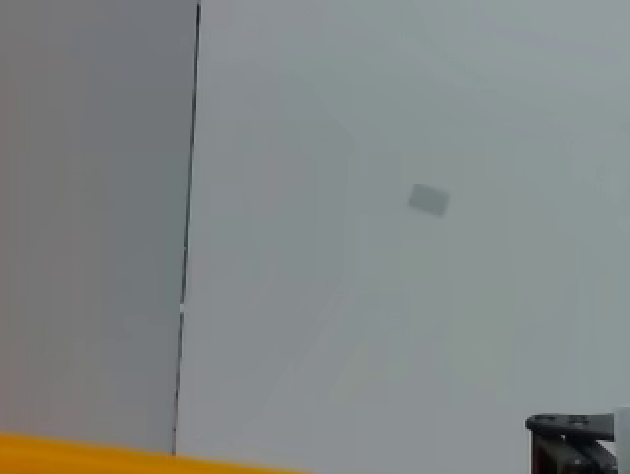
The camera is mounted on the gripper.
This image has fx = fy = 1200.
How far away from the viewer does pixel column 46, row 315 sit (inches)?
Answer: 31.5
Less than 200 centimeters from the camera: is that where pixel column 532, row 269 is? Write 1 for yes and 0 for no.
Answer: 1
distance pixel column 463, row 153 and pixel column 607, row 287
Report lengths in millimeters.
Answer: 147
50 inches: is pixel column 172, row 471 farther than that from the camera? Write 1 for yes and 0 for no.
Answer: 0
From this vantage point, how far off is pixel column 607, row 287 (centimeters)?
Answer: 87.8
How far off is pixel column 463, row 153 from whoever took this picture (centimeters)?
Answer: 91.1
